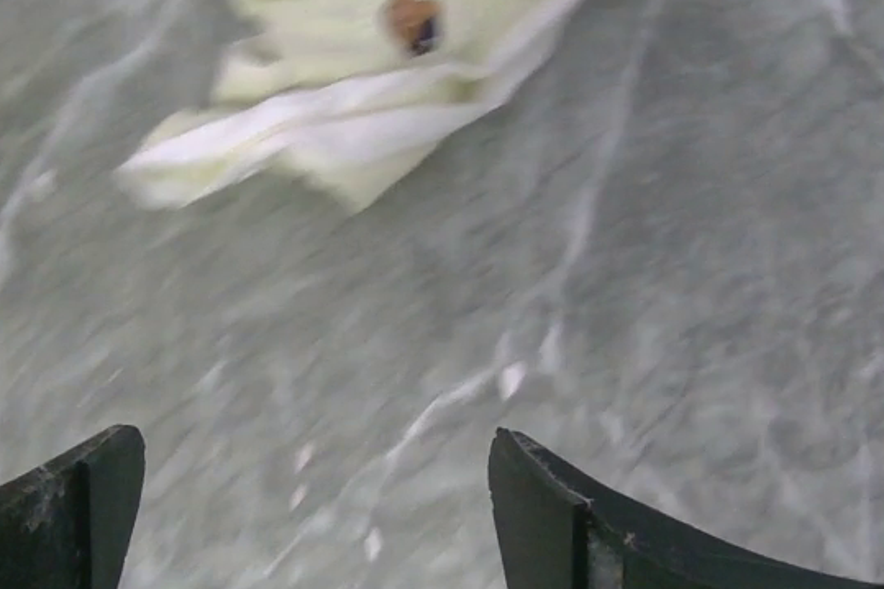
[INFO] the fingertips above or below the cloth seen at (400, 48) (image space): below
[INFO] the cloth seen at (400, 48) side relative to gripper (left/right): right
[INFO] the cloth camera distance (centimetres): 24.2
